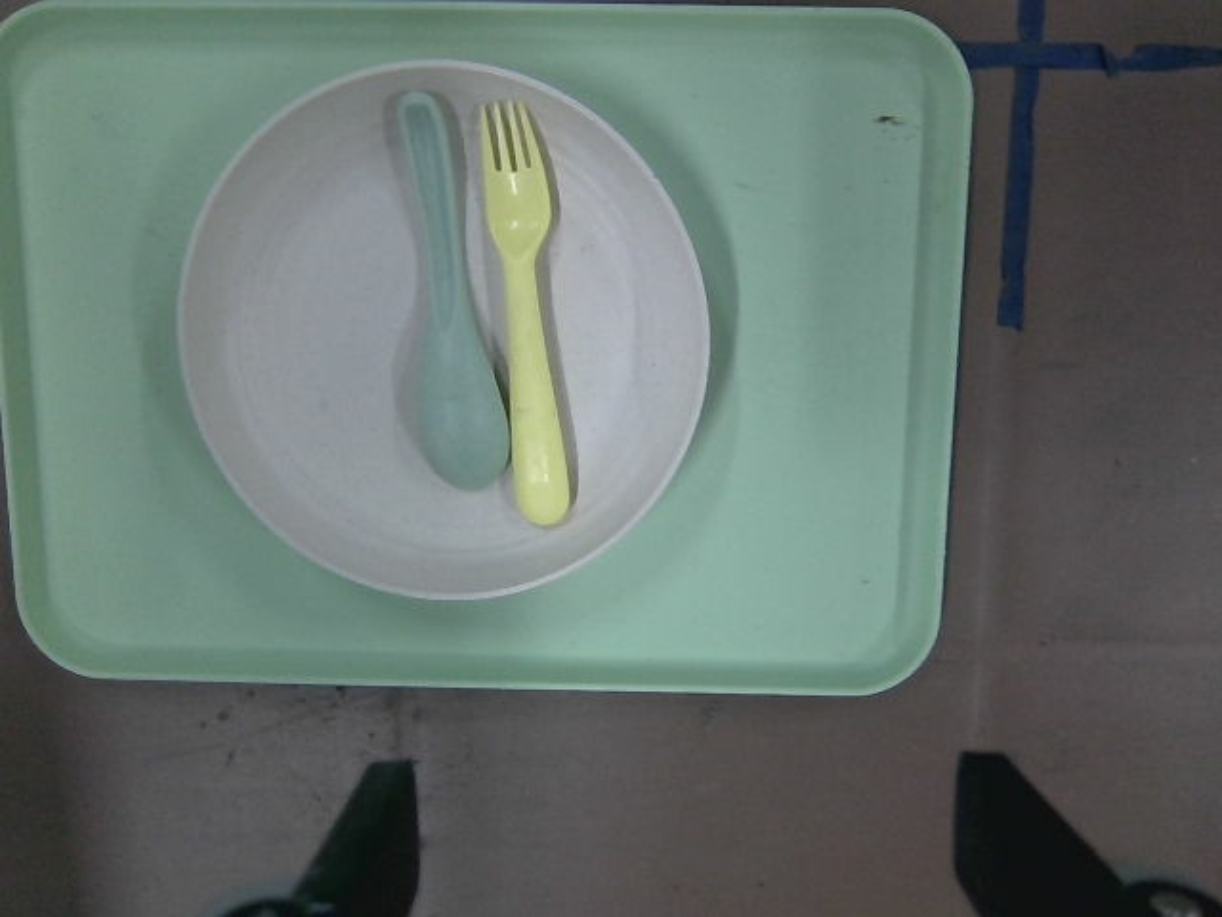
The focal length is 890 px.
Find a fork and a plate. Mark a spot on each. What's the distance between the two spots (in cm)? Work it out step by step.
Fork: pixel (516, 186), depth ≈ 33.4 cm
Plate: pixel (302, 285), depth ≈ 35.0 cm
Offset across the image ≈ 9.3 cm
Depth offset = 35.0 - 33.4 = 1.6 cm
Straight-line distance = sqrt(offset across the image^2 + depth offset^2) = sqrt(9.3^2 + 1.6^2) = 9.4 cm
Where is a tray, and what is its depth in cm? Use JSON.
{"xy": [804, 132], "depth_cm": 34.4}
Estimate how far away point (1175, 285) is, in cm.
34.9
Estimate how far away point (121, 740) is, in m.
0.381
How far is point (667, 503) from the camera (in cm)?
36.4
